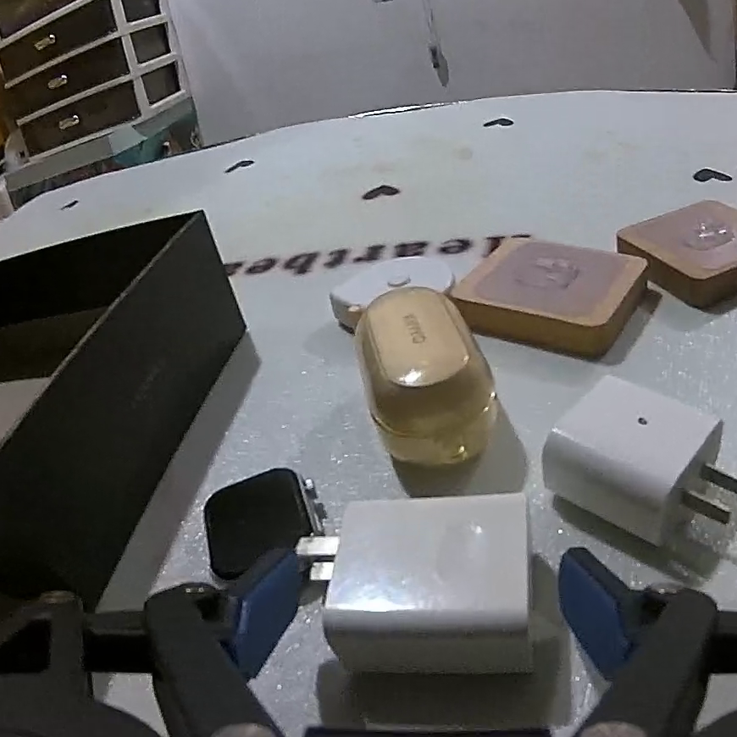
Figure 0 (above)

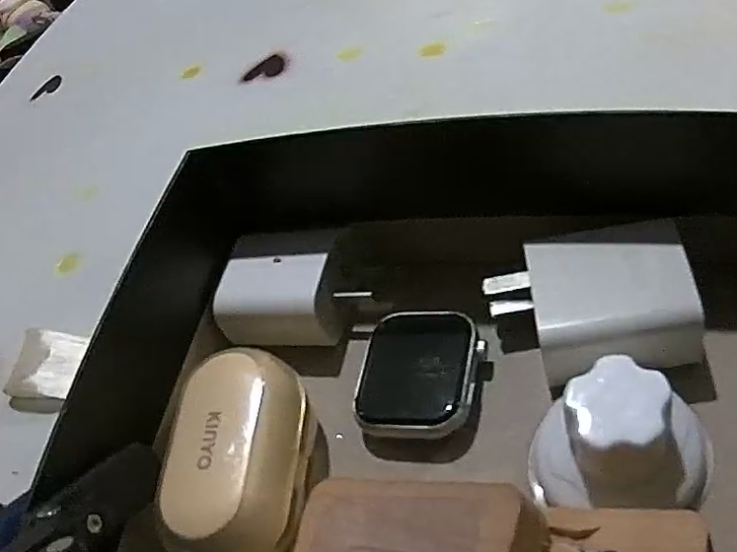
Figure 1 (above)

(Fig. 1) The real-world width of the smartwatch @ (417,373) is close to 4.0 centimetres.
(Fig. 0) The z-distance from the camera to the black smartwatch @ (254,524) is 19.7 centimetres.
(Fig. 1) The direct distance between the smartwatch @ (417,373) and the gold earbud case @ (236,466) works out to 6.8 centimetres.
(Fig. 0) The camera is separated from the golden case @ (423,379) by 19.8 centimetres.
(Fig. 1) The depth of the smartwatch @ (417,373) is 24.1 centimetres.
